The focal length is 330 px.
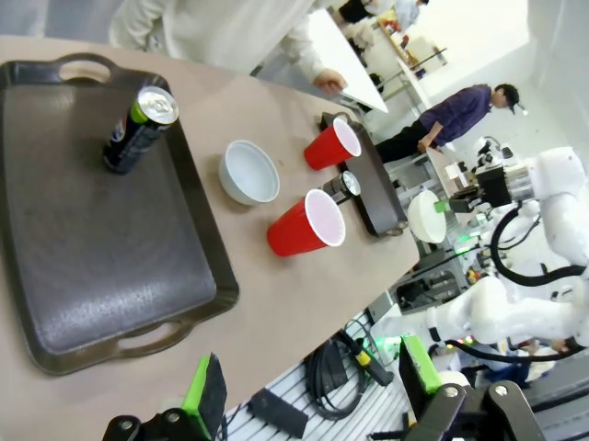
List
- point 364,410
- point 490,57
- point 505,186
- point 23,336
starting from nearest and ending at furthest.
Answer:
point 23,336 → point 505,186 → point 364,410 → point 490,57

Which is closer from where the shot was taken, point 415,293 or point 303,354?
point 303,354

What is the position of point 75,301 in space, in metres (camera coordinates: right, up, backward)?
(-0.228, -0.080, -0.292)

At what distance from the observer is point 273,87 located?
2.605ft

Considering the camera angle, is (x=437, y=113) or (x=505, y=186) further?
(x=437, y=113)

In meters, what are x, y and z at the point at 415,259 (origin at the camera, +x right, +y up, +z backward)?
(0.408, -0.114, -1.069)

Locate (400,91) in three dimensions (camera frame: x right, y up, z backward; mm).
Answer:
(1408, 1775, -4018)

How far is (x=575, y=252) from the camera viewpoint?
0.464 meters

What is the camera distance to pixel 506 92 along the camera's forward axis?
212.9cm

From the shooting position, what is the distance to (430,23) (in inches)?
148.08

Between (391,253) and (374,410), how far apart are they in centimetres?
45.8

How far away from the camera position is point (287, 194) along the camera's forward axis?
2.165ft

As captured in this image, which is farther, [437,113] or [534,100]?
[534,100]

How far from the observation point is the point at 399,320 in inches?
38.79

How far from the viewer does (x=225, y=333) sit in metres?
0.425

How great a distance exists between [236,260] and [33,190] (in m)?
0.303

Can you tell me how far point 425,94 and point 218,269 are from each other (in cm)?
428.4

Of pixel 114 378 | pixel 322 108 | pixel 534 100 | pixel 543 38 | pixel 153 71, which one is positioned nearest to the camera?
pixel 114 378

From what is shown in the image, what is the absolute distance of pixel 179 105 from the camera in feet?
1.716

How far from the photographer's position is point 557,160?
0.493 metres

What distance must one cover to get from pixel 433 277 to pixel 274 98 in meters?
2.327

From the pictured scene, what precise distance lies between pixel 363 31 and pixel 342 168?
3.970 m

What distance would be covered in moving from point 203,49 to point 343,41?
1232 millimetres
